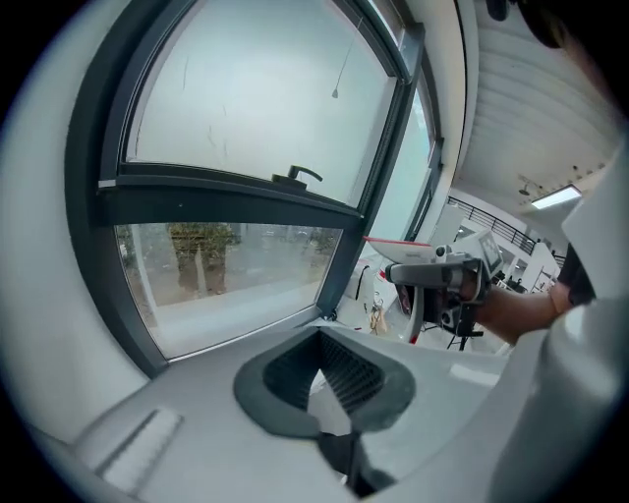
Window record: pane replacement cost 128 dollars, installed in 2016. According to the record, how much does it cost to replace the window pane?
Replacing the window pane costs 128 dollars.
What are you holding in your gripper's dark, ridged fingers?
Nothing that can be seen
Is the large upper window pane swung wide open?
No, the large upper pane looks closed.
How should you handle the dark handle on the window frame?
Grip the handle gently and turn it slowly without forcing it, keeping clear of the glass.
From this vantage point, how far off is the spot at (x=407, y=246)?
Close to 18.5 cm.
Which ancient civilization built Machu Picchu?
Machu Picchu was built by the Inca civilization.
